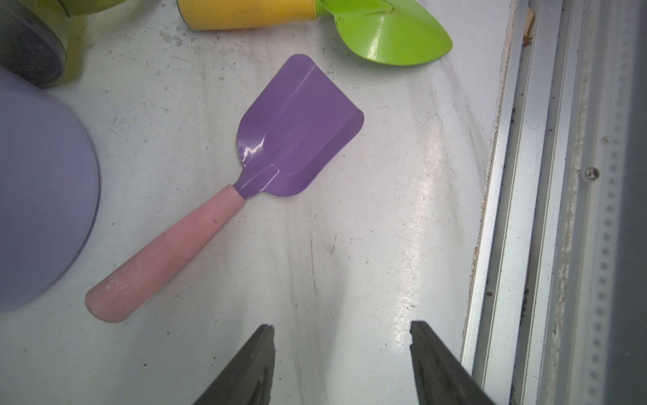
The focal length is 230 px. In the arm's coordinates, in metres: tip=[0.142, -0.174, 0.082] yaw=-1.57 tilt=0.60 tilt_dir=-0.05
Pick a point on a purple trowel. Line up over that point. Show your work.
Purple trowel: pixel (298, 129)
Where the gripper would land: (330, 291)
Gap right in the picture ≈ -0.023 m
Gap up in the picture ≈ 0.111 m
Picture right, in the arm's axes = (cos(yaw), sin(yaw)) = (cos(-1.57), sin(-1.57)) = (0.001, -1.000)
Picture up, in the arm's axes = (-sin(yaw), cos(yaw)) = (1.000, 0.001)
Move = gap right · picture right + gap up · picture up = -0.023 · (0.001, -1.000) + 0.111 · (1.000, 0.001) = (0.111, 0.023) m
Target = tip + move = (0.142, -0.174) + (0.111, 0.023) = (0.253, -0.151) m
Distance to move = √(0.111² + 0.023²) = 0.113 m
Lined up already (within 0.02 m)? 0.113 ≥ 0.02, so no
